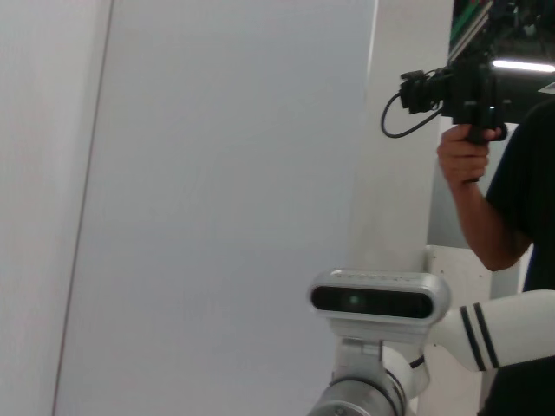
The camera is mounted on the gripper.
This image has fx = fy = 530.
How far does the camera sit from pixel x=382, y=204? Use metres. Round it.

1.49 m, roughly.

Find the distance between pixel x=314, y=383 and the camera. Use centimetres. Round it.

Estimated at 71 cm.

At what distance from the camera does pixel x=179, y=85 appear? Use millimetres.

Roughly 768 mm from the viewpoint.

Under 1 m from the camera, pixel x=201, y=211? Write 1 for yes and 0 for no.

1

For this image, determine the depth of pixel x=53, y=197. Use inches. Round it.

Roughly 27 in.

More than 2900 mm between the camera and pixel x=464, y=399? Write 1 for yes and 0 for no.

0

